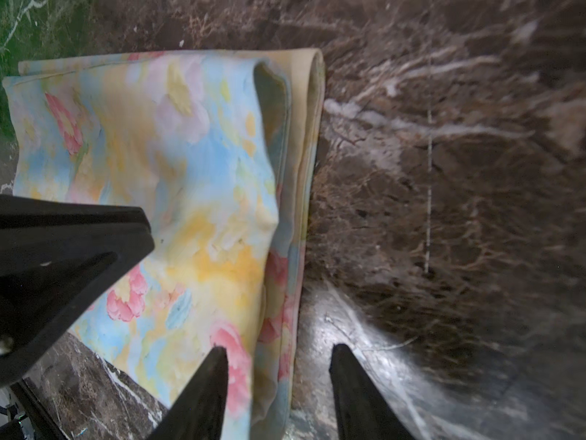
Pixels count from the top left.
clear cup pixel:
not visible
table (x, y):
462,191
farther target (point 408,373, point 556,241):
point 408,373
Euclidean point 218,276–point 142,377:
103 mm
